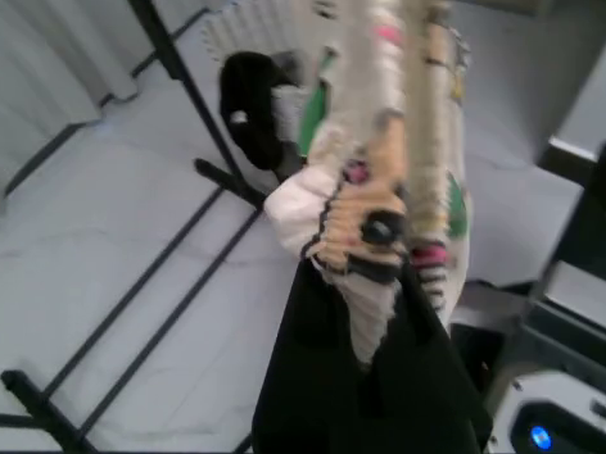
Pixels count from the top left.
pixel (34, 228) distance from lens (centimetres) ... 125.3
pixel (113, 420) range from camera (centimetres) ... 94.6
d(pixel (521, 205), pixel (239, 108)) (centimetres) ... 75.5
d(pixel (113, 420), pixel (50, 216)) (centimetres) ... 66.3
